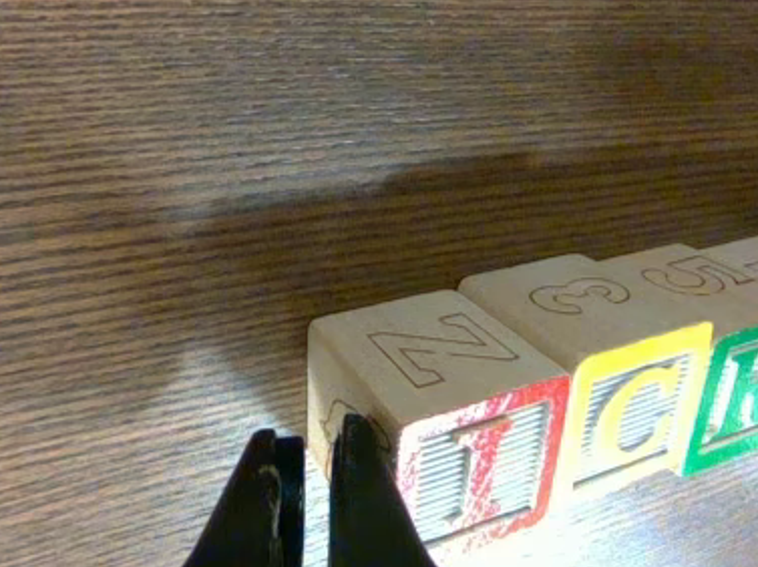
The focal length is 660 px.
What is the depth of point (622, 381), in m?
0.10
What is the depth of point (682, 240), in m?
0.14
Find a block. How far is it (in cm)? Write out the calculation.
Position in the image: (419, 362)
Edges: (311, 323), (550, 494)
Span in pixels = sqrt((550 - 311)^2 + (494 - 323)^2) = 294 px
Real span: about 4.6 cm
Depth = focal length * real span / span in pixels = 660 * 4.6 / 294 = 10.3 cm
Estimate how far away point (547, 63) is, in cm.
11.3
